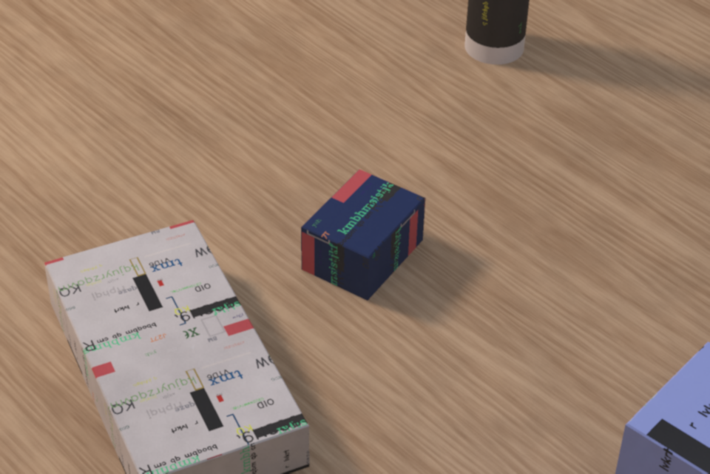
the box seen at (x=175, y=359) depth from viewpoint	0.873m
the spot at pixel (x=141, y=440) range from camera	0.830m
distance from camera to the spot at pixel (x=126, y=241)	0.943m
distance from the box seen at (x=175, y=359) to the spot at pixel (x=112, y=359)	0.035m
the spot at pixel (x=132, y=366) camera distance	0.868m
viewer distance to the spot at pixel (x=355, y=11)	1.186m
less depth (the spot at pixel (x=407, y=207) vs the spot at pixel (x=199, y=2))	the spot at pixel (x=407, y=207)
